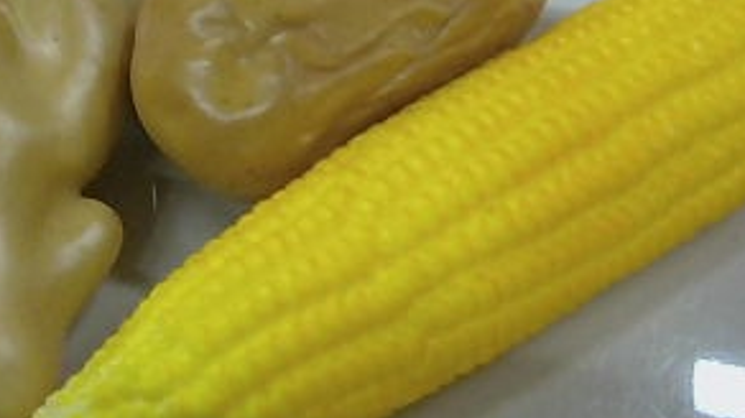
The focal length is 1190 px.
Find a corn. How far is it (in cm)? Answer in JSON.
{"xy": [534, 182], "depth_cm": 19.2}
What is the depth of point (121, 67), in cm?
21.6
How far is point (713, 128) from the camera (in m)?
0.20
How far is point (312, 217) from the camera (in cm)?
18.7
